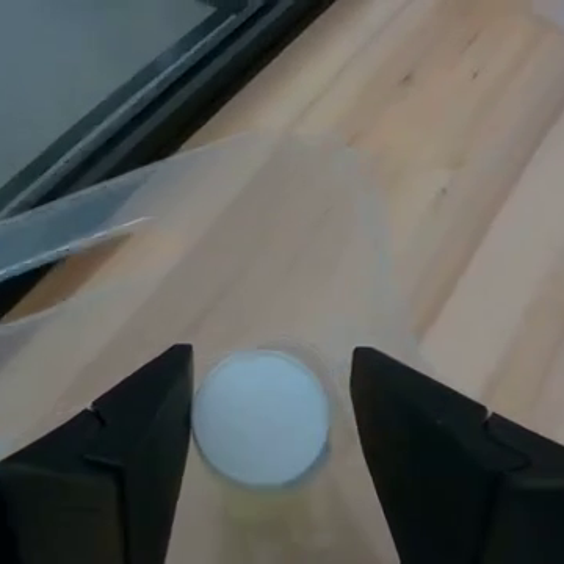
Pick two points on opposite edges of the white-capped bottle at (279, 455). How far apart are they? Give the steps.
Actual span ≈ 2.3 cm
Edge pixels: (201, 455), (329, 455)
Span in the image = 329 − 201 = 128 px
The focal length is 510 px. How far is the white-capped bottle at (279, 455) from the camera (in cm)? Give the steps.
Distance = focal length × actual span ÷ span in the image = 510 × 2.3 ÷ 128 = 9.2 cm
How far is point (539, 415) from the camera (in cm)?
15.2
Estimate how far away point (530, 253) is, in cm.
18.2
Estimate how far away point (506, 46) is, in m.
0.243
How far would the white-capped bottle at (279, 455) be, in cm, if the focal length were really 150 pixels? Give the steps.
Distance = focal length × actual span ÷ span in the image = 150 × 2.3 ÷ 128 = 2.7 cm
